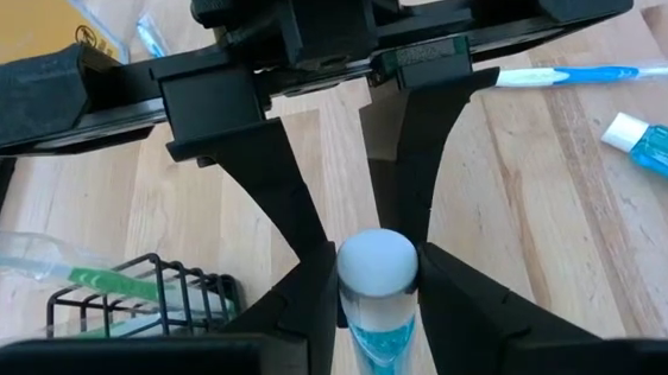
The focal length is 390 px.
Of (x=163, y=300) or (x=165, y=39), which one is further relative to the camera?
(x=165, y=39)

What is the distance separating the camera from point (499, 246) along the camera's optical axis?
0.891 ft

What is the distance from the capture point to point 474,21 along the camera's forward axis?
0.118 meters

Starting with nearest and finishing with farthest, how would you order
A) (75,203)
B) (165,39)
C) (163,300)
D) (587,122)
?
(163,300)
(587,122)
(75,203)
(165,39)

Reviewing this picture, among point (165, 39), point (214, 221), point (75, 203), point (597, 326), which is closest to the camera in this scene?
point (597, 326)

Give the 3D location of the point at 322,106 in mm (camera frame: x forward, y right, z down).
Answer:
(355, -10, -75)

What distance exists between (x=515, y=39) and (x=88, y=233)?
38.9cm

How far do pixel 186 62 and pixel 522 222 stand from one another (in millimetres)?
253

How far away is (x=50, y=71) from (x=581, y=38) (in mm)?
371

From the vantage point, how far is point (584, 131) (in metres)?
0.288

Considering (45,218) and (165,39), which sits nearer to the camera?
(45,218)

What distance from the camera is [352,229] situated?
303 mm

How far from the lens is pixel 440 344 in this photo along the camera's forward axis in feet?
0.282

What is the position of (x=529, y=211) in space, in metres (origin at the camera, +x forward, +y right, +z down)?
(0.275, 0.142, 0.018)

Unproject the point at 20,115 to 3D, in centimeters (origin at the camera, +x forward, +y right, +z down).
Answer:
(8.6, -7.0, -1.6)

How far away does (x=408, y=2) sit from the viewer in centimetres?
38.0

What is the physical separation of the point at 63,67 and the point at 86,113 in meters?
0.011

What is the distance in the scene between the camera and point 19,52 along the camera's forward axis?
13.70 inches

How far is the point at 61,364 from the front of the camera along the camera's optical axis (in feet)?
0.120

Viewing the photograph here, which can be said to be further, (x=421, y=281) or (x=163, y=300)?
(x=163, y=300)

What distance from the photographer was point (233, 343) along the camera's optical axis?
3.6 centimetres

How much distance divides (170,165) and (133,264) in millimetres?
170

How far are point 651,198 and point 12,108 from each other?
339 millimetres
